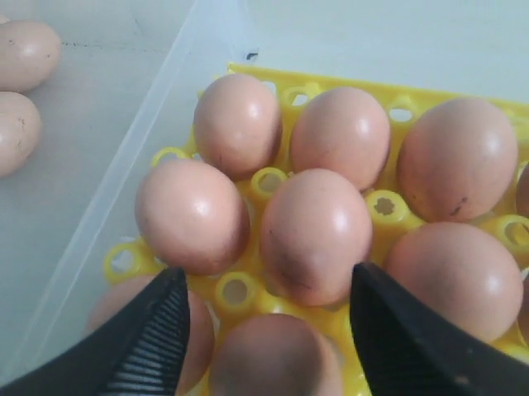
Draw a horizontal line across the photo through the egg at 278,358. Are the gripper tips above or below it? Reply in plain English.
In the photo, the gripper tips are above the egg at 278,358.
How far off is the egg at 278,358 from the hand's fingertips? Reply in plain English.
Around 1.7cm, I'd say.
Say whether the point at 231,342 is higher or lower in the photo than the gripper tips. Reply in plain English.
In the photo, the point at 231,342 appears lower than the gripper tips.
